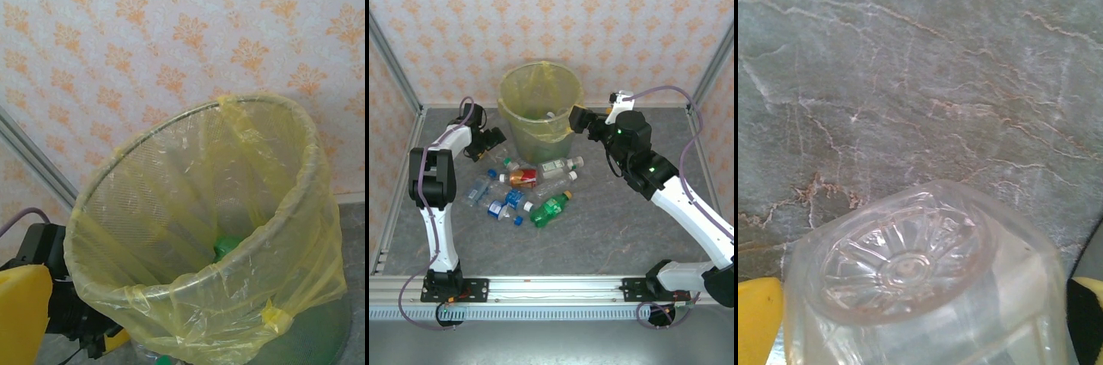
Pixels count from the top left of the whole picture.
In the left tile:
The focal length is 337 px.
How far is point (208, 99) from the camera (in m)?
0.57
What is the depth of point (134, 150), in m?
0.42
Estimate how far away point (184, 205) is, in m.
0.47
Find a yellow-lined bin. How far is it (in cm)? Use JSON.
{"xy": [156, 210], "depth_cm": 44.3}
